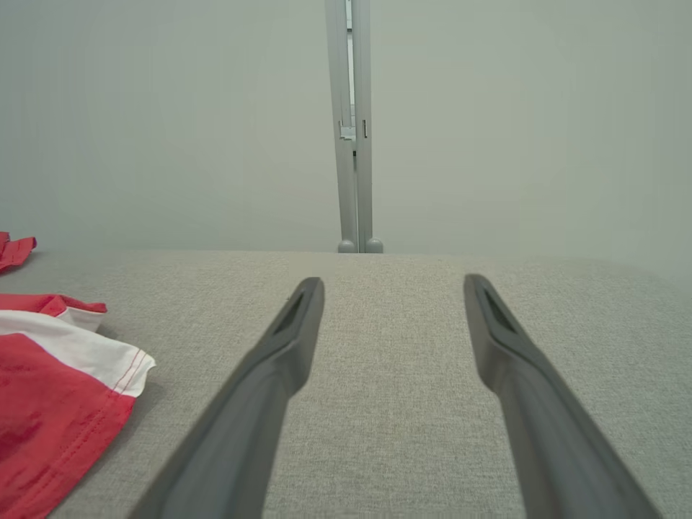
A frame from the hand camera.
Prompt: Estimate how far from the lens the spot at pixel (461, 109) is.
a: 62.9 cm
b: 29.2 cm
Response: a

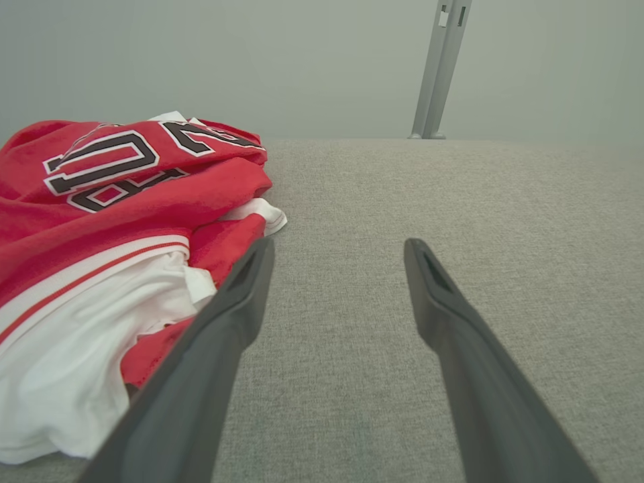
Prompt: Estimate how far from the lens the spot at pixel (92, 270) is.
a: 11.2 cm
b: 16.9 cm
Response: b

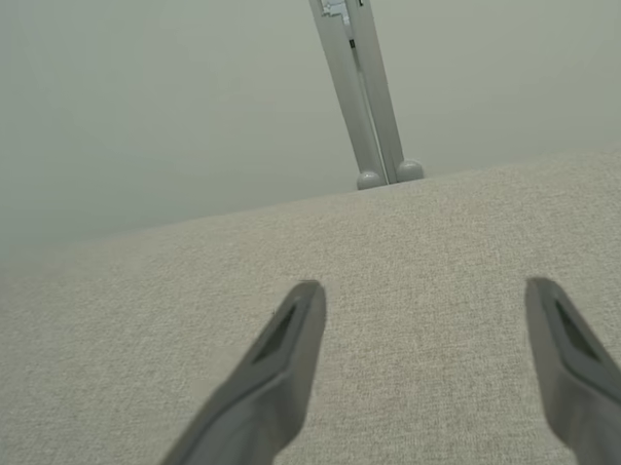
Prompt: Estimate how far from the lens the spot at pixel (543, 444) is.
a: 18.6 cm
b: 2.0 cm
c: 4.2 cm
d: 8.8 cm
Response: a

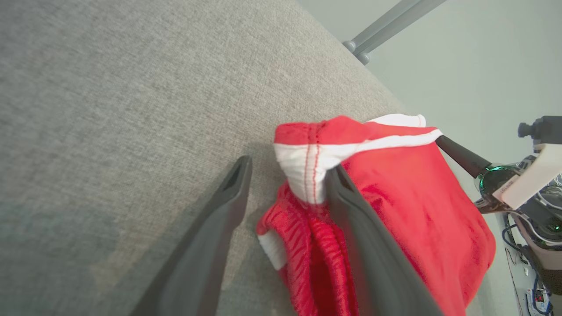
Prompt: Estimate how far from the lens the spot at pixel (161, 65) is.
a: 19.2 cm
b: 9.6 cm
Response: b

